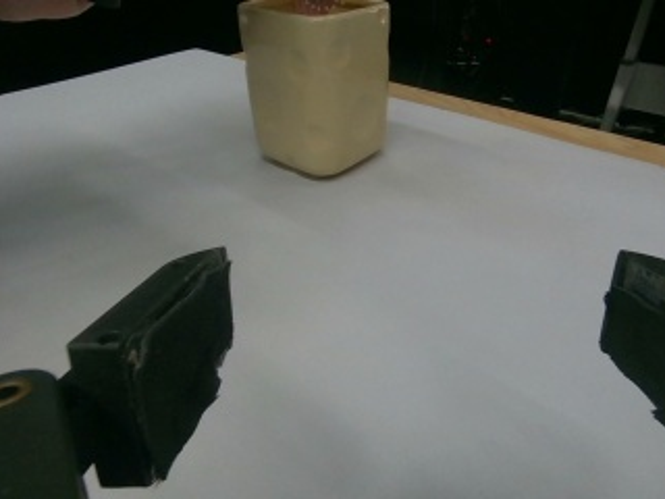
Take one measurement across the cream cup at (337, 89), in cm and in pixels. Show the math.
Actual size ≈ 9.9 cm
Endpoints: (248, 89), (387, 89)
Apparent size = 387 - 248 = 139 px
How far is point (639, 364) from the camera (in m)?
0.082
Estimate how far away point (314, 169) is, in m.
0.324
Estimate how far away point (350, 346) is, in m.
0.210
